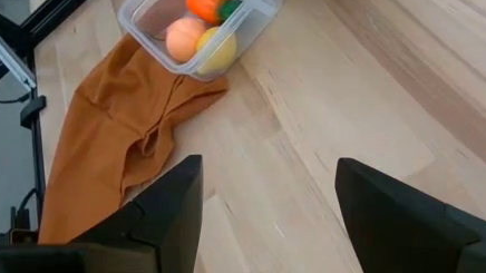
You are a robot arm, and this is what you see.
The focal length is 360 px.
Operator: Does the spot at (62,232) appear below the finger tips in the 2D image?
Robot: Yes
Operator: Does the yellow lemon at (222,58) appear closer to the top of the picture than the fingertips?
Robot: Yes
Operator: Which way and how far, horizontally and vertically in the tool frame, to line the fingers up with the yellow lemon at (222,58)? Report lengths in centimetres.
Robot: Left 1.9 centimetres, then down 3.0 centimetres
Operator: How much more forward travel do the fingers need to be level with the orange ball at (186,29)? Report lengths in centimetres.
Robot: Roughly 33.1 centimetres
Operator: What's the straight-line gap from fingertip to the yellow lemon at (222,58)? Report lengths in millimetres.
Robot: Roughly 300 millimetres
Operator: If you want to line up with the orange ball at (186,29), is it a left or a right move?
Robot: Left
